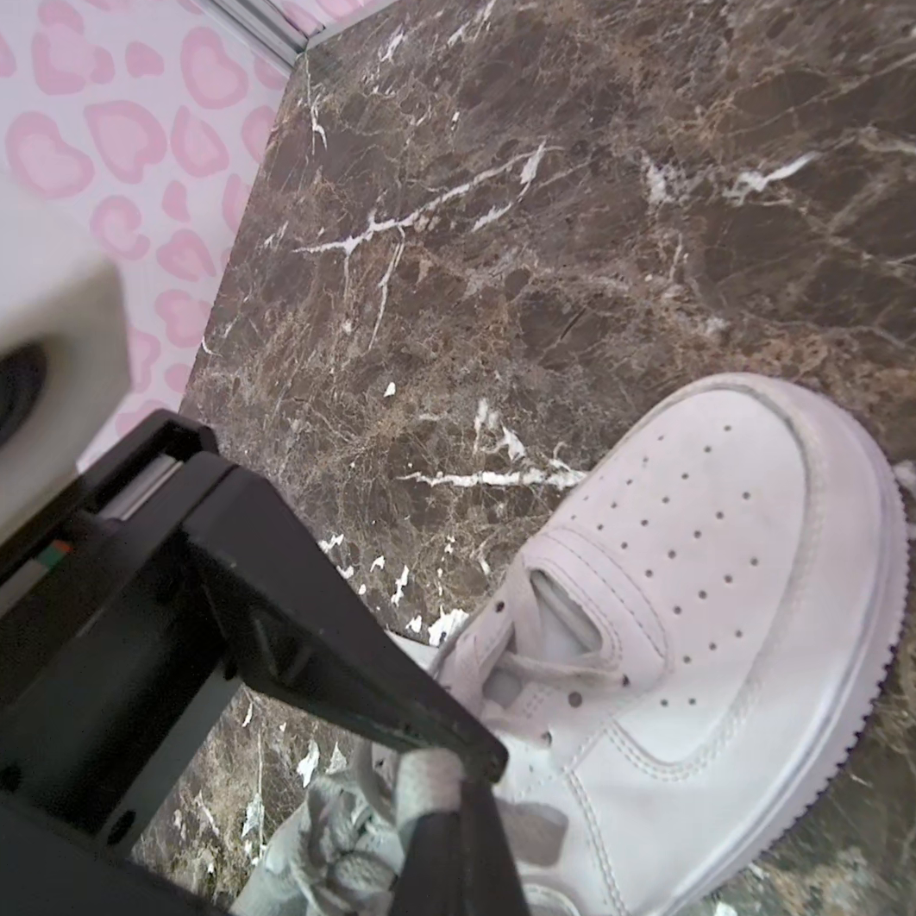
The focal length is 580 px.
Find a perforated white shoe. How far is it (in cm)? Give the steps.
Location: (669, 660)
Edges: (541, 815), (872, 442)
Apparent size = sqrt((872 - 541)^2 + (815 - 442)^2) = 499 px
Real size: about 13.0 cm
Depth = focal length * real size / apparent size = 580 * 13.0 / 499 = 15.1 cm
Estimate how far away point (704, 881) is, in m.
0.162
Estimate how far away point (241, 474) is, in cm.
12.5
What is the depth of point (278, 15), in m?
0.634
